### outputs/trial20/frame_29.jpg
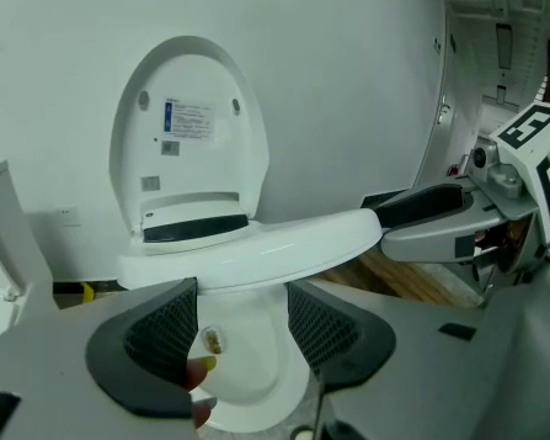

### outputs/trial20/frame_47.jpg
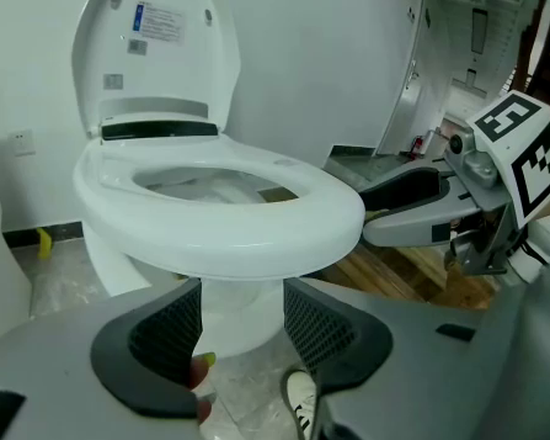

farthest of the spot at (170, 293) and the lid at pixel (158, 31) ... the lid at pixel (158, 31)
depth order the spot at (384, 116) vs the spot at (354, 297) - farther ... the spot at (384, 116)
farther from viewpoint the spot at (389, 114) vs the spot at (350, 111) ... the spot at (389, 114)
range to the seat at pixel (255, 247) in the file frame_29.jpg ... 0.104 m
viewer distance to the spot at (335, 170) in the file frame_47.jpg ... 1.283 m
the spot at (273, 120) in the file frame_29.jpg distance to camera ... 0.639 m
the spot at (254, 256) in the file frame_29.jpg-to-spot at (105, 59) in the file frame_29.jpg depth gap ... 0.154 m
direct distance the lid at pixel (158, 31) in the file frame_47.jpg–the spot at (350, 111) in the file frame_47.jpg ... 1.230 m
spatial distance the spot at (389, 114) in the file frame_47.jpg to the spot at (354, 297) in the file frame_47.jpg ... 2.116 m
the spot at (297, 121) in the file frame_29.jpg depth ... 0.692 m
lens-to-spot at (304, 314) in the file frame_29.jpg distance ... 0.085 m
